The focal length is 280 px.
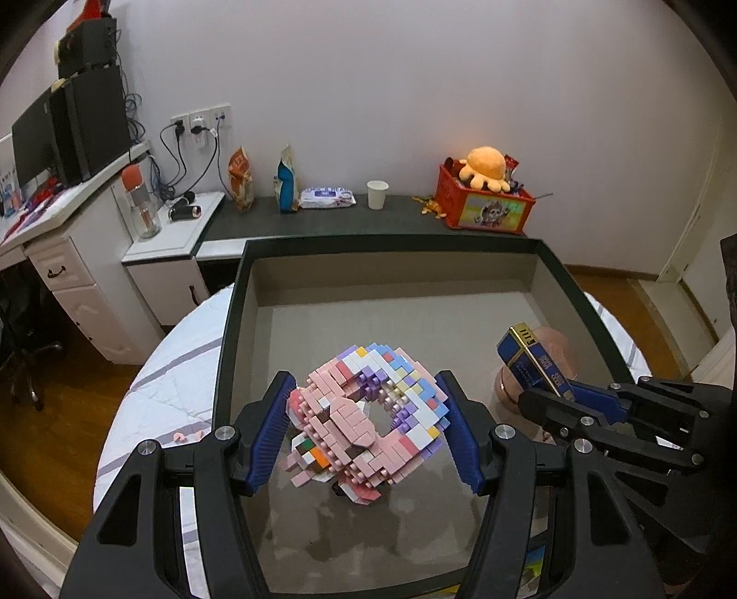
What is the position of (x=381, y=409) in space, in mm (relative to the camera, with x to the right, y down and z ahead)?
(13, 72, 182)

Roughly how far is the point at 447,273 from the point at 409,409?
0.19m

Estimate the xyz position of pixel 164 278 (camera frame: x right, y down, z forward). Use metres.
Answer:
(-0.660, -0.083, 0.784)

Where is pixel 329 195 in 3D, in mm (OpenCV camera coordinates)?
(-116, -389, 973)

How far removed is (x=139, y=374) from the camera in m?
0.18

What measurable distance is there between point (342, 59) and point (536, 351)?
39.26 inches

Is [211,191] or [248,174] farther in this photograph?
[211,191]

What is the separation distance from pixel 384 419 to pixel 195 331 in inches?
6.79

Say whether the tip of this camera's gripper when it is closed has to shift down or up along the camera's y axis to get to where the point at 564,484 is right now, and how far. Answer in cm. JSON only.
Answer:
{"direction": "down", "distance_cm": 1.7}

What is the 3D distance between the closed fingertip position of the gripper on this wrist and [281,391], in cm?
4.2

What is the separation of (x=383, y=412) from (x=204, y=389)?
0.431 ft

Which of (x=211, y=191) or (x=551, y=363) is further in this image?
(x=211, y=191)

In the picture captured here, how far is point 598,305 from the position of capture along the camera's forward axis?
269 mm

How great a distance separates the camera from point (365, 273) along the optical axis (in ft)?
0.81

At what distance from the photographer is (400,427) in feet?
0.28

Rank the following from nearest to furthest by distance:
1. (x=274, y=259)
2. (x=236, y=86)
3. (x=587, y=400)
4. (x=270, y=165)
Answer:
(x=587, y=400)
(x=274, y=259)
(x=236, y=86)
(x=270, y=165)

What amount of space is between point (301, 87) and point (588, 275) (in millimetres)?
2045

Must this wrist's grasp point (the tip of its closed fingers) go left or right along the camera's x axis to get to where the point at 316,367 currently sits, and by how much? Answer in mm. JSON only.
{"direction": "left", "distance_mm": 32}

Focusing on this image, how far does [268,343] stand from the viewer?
8.33 inches

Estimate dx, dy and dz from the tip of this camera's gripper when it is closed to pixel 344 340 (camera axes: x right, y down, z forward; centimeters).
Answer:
(-1.3, -0.6, 8.9)

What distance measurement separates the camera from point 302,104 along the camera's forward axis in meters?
0.78

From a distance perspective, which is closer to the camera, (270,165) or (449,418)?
(449,418)

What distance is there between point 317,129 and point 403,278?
34.13 inches

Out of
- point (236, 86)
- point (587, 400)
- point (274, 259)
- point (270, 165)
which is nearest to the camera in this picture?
point (587, 400)

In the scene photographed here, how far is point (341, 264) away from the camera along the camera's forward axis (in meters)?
0.24

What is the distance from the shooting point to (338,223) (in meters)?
0.90

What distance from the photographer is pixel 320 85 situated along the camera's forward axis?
738mm
